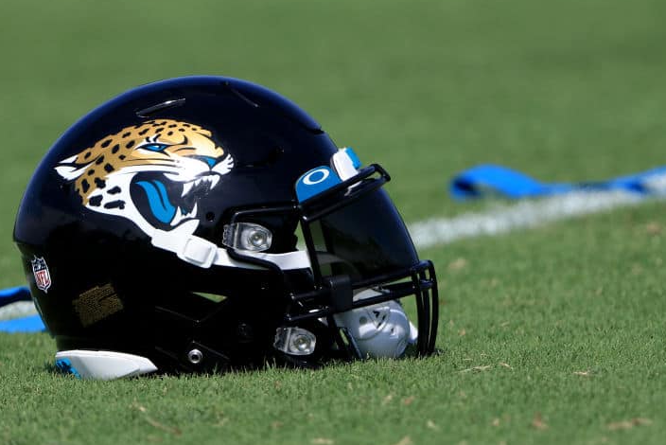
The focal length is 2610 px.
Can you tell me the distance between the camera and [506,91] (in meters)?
26.2

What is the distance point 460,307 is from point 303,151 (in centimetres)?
282

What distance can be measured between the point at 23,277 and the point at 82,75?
16.7 metres

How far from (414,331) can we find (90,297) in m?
1.69

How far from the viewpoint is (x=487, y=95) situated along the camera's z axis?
1018 inches

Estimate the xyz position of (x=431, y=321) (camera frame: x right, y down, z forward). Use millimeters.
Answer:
(367, 367, 9722)

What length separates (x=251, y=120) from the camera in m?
9.33

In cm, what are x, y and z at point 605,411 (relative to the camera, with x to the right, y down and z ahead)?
(85, 58, 811)

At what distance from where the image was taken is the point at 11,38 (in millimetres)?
36059

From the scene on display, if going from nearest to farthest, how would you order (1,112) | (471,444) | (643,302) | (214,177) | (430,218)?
1. (471,444)
2. (214,177)
3. (643,302)
4. (430,218)
5. (1,112)

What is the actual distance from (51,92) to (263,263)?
20.3 m

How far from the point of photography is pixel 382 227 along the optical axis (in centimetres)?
929

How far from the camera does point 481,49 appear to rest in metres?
31.3

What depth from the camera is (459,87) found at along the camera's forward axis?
2693cm

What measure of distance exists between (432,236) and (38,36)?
21.3 meters

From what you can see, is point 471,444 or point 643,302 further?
point 643,302

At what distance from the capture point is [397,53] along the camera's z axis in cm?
3164

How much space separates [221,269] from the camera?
29.6ft

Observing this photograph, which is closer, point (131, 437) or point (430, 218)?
point (131, 437)

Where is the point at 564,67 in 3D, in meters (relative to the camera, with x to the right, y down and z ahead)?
(2.52, -1.68, 28.49)

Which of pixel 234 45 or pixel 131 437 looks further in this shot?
pixel 234 45

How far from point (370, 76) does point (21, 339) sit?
695 inches

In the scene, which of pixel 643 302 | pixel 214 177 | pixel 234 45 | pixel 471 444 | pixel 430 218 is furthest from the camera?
pixel 234 45
